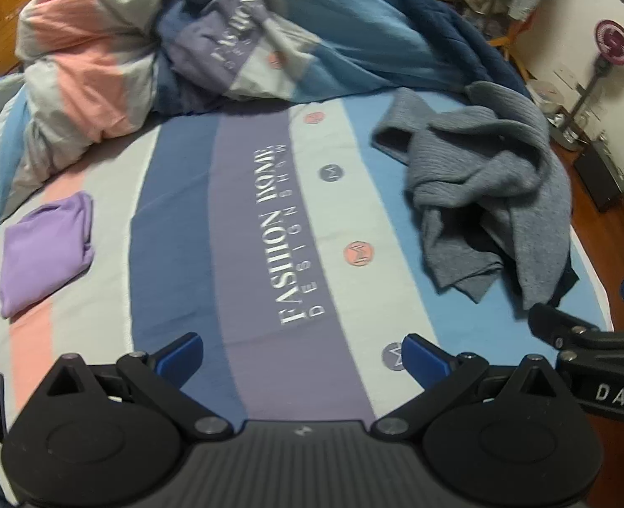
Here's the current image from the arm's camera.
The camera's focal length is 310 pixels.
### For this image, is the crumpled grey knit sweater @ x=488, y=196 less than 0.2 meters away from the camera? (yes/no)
No.

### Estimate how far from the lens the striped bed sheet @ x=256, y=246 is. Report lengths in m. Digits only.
0.428

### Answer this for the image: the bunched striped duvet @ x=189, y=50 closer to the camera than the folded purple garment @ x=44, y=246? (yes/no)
No.

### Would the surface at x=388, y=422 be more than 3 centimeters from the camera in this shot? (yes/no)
Yes.

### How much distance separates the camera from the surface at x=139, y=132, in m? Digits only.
0.600

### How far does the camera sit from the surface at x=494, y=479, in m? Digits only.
0.037

